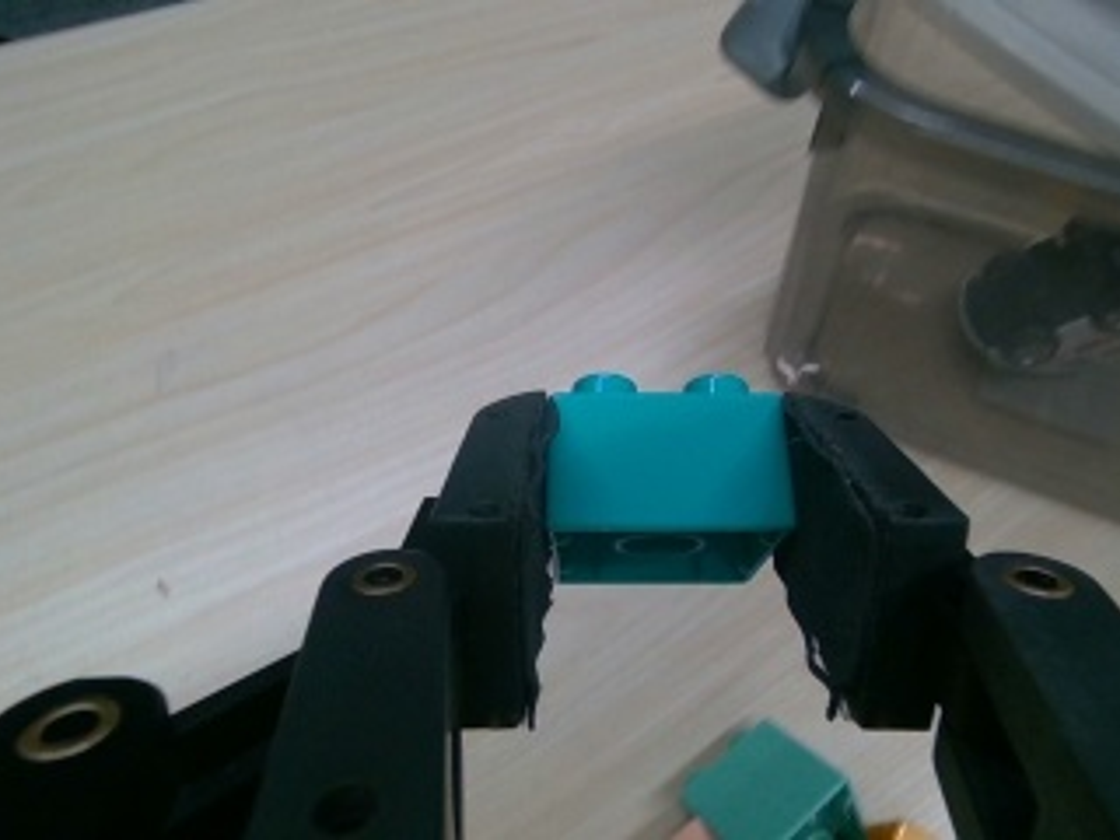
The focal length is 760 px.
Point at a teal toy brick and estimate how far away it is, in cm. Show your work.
Location: (666, 477)
Opposite edges: (670, 393), (670, 579)
Size in pixels = 579 - 393 = 186 px
True size ≈ 2.7 cm
Distance = focal length × true size / size in pixels = 760 × 2.7 / 186 = 11.0 cm
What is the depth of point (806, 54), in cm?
16.3
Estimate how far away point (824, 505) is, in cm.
8.9
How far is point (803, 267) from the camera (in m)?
0.218
